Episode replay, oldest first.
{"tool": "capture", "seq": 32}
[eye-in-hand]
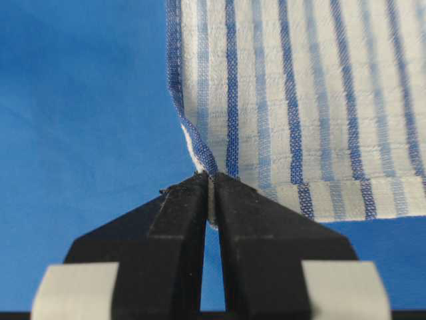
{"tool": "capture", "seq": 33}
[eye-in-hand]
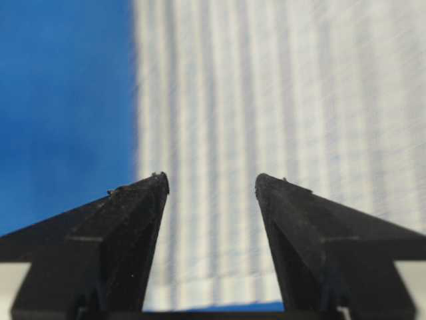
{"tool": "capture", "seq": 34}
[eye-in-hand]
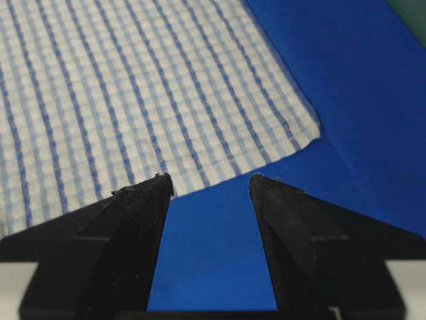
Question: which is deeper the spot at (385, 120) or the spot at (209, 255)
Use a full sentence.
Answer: Of the pair the spot at (385, 120) and the spot at (209, 255), the one farther out is the spot at (385, 120).

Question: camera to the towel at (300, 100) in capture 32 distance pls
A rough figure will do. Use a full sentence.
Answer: The z-distance from the camera to the towel at (300, 100) in capture 32 is 9 in.

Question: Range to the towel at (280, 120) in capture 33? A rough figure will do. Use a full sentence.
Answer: Seen from the camera, the towel at (280, 120) in capture 33 lies at a depth of 12 in.

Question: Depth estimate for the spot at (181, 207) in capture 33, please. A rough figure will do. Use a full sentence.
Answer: From the look of it, the spot at (181, 207) in capture 33 is 12 in from the camera.

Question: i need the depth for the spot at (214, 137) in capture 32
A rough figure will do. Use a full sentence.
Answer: Measured from the camera, the spot at (214, 137) in capture 32 is 8 in away.

